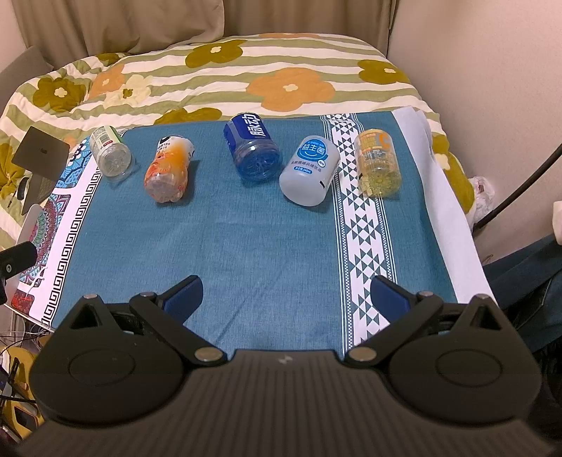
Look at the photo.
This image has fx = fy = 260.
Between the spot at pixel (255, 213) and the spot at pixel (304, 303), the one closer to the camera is the spot at pixel (304, 303).
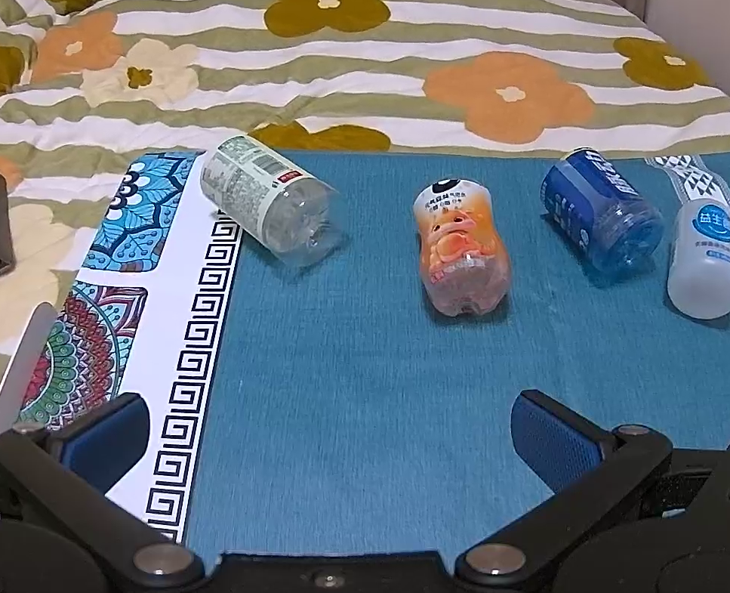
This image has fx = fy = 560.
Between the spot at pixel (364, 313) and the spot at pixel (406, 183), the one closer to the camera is the spot at pixel (364, 313).
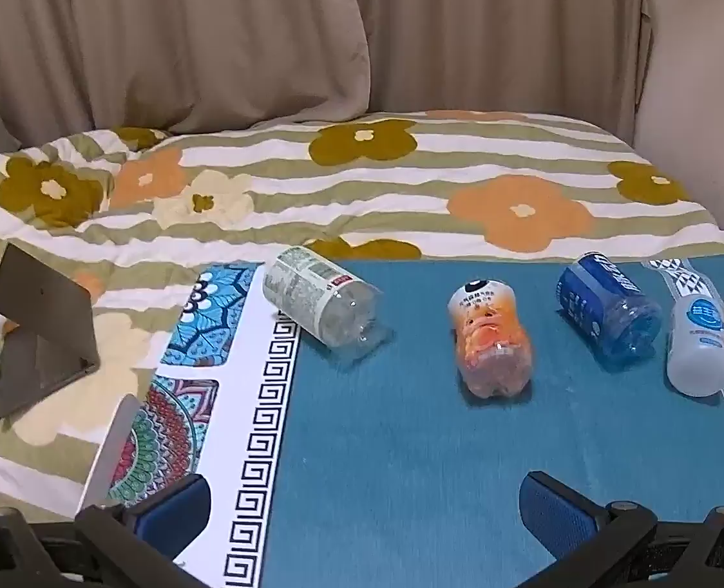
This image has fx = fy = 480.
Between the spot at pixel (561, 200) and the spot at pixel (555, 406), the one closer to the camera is the spot at pixel (555, 406).
